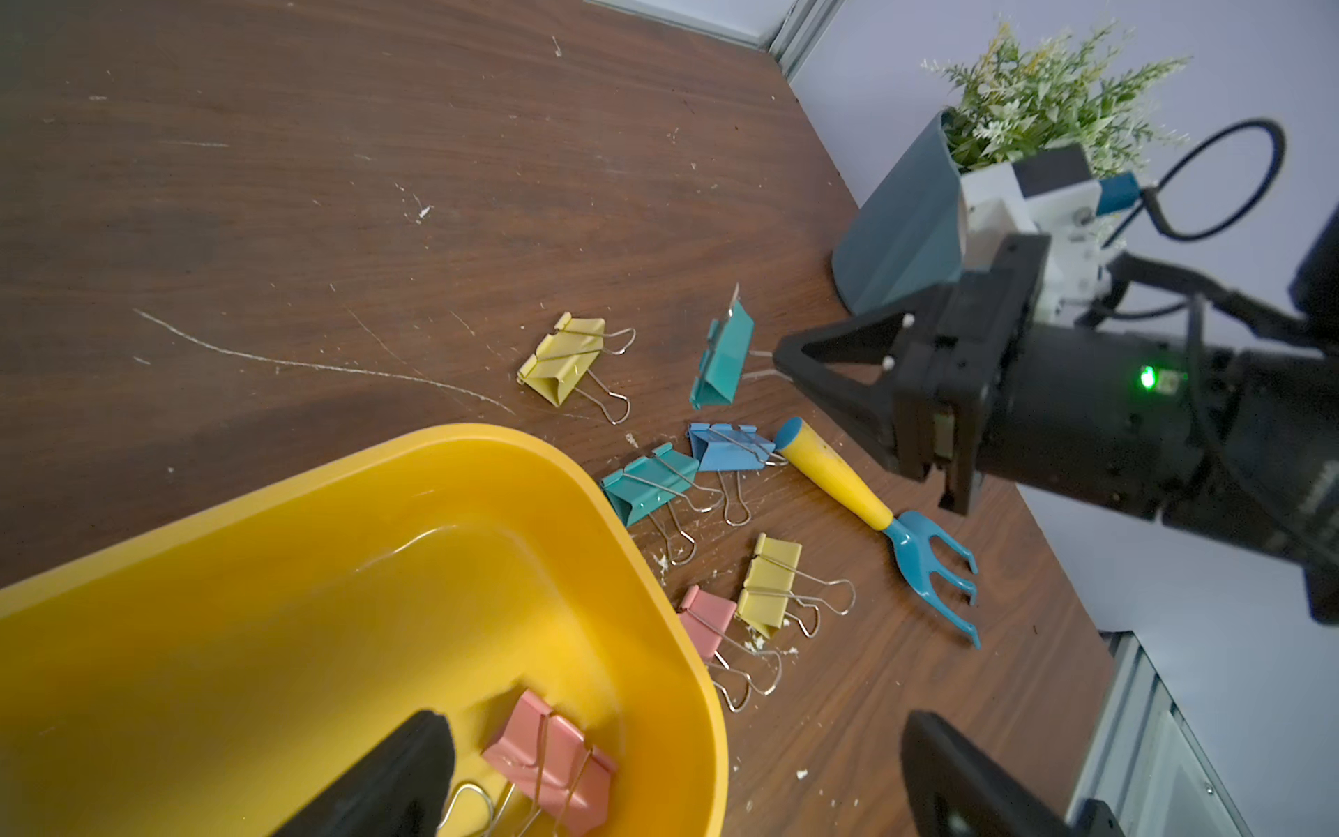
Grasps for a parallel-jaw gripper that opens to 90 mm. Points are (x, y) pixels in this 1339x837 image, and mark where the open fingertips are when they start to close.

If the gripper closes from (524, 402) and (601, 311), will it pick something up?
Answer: Yes

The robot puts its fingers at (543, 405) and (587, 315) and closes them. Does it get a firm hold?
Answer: Yes

